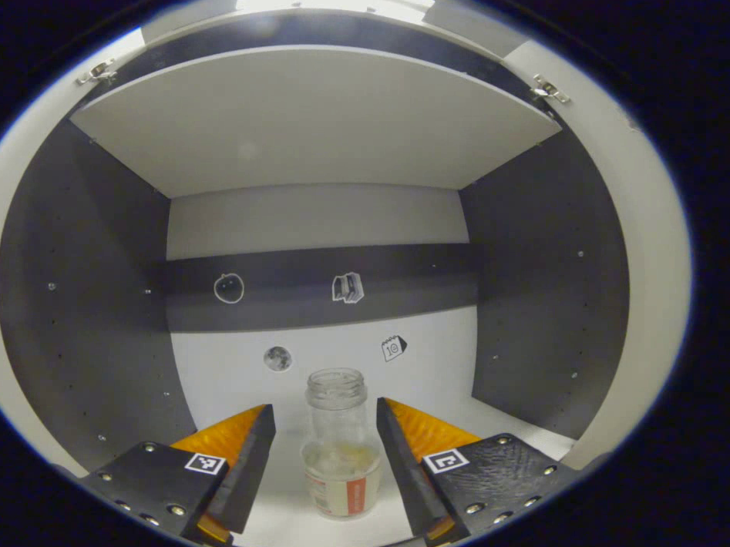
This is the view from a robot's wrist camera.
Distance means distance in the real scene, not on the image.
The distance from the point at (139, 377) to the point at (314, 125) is 37.5 cm.
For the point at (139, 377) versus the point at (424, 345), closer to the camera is the point at (139, 377).
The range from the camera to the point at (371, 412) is 33.8 cm.
